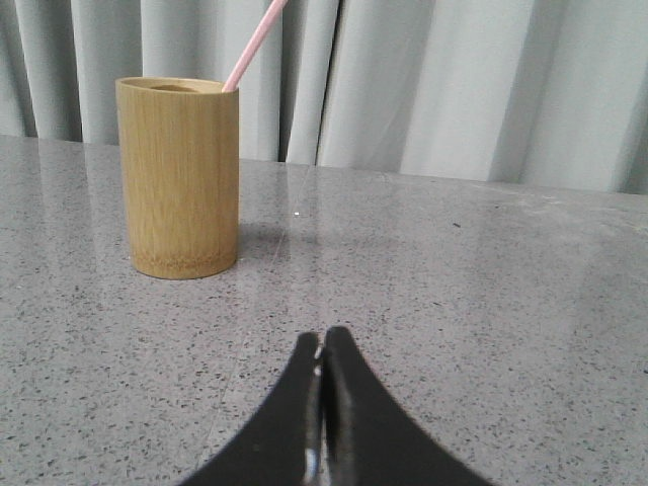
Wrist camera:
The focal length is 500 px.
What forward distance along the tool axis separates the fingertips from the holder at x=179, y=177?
212 mm

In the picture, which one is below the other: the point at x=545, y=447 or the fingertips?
The point at x=545, y=447

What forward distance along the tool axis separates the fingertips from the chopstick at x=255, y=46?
248 mm

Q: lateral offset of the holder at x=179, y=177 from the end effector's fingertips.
95 mm to the left

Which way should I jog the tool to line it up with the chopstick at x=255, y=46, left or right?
Left

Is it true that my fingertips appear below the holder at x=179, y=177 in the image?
Yes

